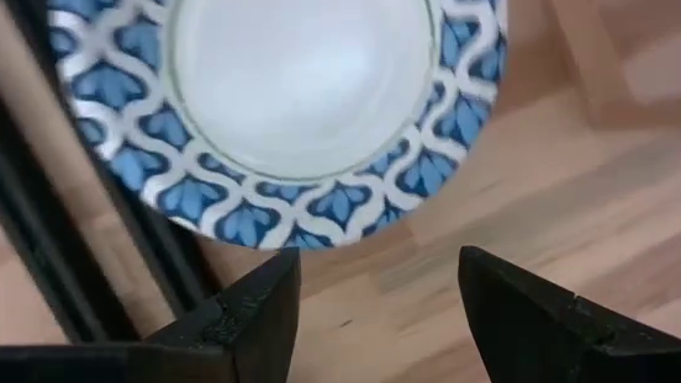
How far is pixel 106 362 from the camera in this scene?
3.5cm

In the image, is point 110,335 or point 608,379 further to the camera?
point 110,335

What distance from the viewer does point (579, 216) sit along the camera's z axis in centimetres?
21.8

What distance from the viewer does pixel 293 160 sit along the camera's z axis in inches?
7.99

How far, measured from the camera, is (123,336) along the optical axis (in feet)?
0.70

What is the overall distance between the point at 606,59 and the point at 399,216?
147 mm

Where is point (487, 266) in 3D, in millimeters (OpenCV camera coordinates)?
(34, 17, 90)

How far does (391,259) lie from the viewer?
0.730ft

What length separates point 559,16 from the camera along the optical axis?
20.8cm

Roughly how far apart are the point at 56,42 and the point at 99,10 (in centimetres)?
2.1

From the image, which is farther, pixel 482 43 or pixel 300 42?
pixel 300 42

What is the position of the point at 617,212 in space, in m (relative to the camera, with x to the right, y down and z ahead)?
(0.154, 0.012, 0.218)

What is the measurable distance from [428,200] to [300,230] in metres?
0.08

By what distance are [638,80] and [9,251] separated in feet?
1.15

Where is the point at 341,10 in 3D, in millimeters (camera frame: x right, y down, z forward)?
(0, -89, 196)

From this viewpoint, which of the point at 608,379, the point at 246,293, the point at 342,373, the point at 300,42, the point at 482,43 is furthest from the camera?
the point at 342,373

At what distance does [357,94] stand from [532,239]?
126mm

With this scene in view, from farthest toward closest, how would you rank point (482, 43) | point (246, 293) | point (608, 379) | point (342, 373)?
point (342, 373)
point (482, 43)
point (246, 293)
point (608, 379)

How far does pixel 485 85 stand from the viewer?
0.16 m

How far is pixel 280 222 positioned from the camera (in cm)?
17.7

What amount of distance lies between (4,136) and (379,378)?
236mm

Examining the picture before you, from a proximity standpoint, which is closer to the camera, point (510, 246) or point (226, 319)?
point (226, 319)

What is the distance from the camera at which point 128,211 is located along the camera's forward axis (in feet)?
0.66
